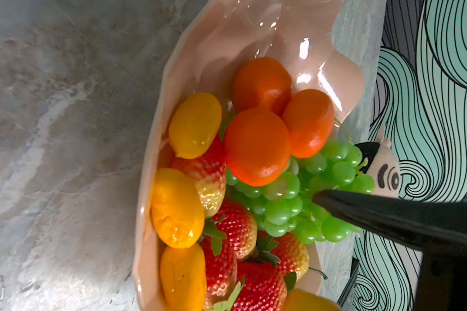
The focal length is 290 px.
Comparing the longer yellow fruit at (x=181, y=264) and the tangerine at (x=256, y=144), the smaller distance from the camera belongs to the longer yellow fruit.
For the tangerine at (x=256, y=144), the width is 3.9 cm.
